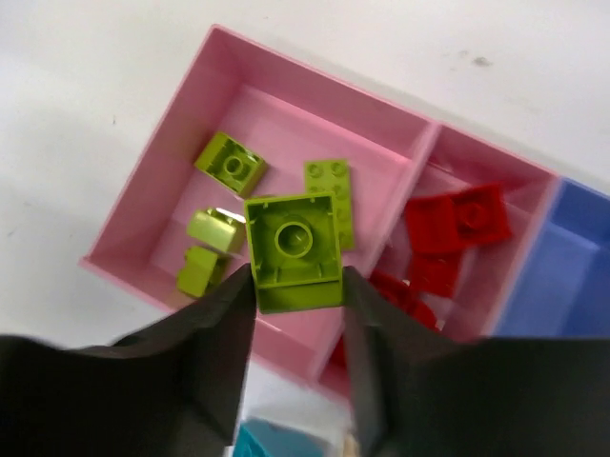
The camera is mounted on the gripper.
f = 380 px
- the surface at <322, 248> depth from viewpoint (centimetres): 13.7
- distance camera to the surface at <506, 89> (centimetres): 28.6
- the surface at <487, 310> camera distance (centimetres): 20.8
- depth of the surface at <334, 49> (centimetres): 29.8
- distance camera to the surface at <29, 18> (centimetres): 31.8
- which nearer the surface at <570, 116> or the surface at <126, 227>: surface at <126, 227>
